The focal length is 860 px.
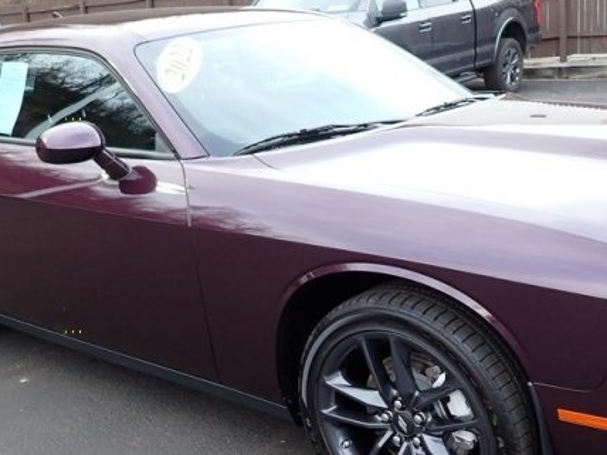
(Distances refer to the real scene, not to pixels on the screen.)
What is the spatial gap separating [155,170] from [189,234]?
0.94 ft

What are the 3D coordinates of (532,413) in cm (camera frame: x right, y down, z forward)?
(60, 49, 223)

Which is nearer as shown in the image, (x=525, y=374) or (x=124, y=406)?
(x=525, y=374)

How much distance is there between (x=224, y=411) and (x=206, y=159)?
1.17 metres

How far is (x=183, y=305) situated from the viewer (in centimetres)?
297

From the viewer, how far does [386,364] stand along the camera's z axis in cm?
254

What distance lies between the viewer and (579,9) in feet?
43.6

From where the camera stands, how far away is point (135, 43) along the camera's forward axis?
3.26 metres

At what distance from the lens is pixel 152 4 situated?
2042 cm

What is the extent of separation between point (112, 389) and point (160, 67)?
1500mm

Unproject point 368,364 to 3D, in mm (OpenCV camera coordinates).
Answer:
(193, 412, 2554)

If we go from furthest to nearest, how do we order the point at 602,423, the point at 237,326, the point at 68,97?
the point at 68,97 → the point at 237,326 → the point at 602,423

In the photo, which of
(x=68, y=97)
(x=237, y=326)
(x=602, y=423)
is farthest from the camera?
(x=68, y=97)

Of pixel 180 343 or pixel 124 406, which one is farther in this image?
pixel 124 406

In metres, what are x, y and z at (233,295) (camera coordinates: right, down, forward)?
(-0.23, 0.22, 2.79)

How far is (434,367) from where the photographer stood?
252 cm

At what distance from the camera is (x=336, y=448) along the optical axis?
8.75 ft

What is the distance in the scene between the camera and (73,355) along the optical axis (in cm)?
428

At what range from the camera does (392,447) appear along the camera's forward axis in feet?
8.57

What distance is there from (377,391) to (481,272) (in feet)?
1.87

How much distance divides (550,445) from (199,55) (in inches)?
75.8

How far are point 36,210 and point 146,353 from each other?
72 cm

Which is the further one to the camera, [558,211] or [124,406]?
[124,406]
